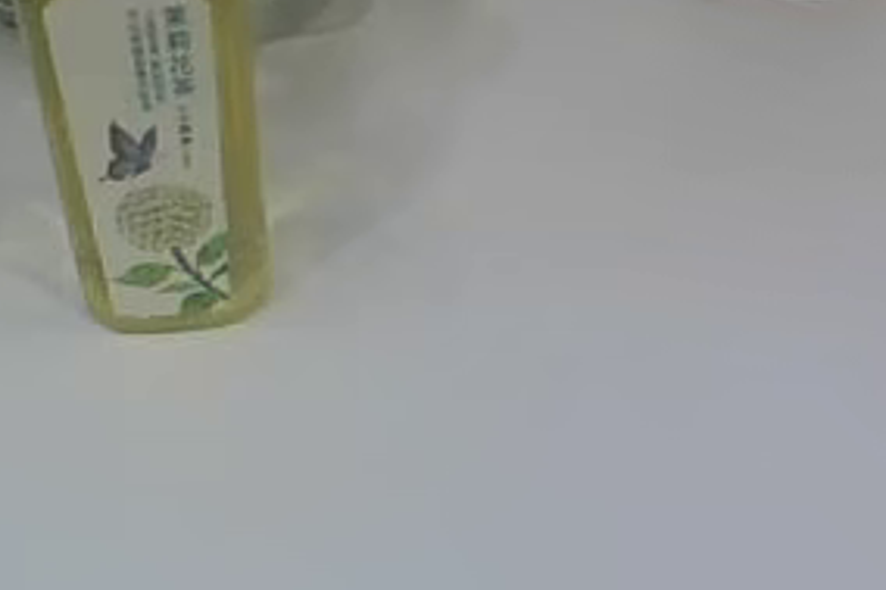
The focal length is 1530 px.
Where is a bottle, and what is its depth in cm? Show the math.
Pixel: (148, 98)
Edges: (34, 75), (254, 47)
Apparent size = sqrt((254 - 34)^2 + (75 - 47)^2) = 222 px
Physical size: about 6.0 cm
Depth = focal length * physical size / apparent size = 1530 * 6.0 / 222 = 41.4 cm
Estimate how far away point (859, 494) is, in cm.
45.4
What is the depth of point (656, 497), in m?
0.452
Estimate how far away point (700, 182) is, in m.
0.544
